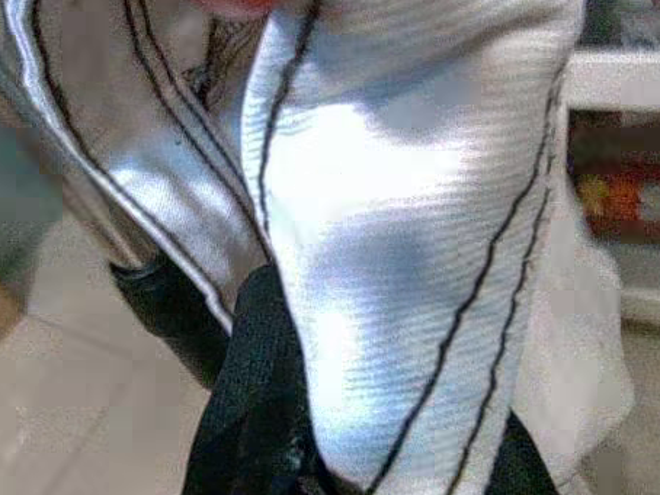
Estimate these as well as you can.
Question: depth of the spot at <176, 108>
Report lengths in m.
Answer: The distance from the camera to the spot at <176, 108> is 0.115 m.

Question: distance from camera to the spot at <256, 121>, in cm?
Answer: The distance between the lens and the spot at <256, 121> is 6.4 cm.

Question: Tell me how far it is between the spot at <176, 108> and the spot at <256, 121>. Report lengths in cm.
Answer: The spot at <176, 108> and the spot at <256, 121> are 5.8 cm apart.

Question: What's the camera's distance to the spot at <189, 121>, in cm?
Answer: From the viewpoint of this photo, the spot at <189, 121> is 11.7 cm away.

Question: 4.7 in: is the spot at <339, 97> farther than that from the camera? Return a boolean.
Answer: false

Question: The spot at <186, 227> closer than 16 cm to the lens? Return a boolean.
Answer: true

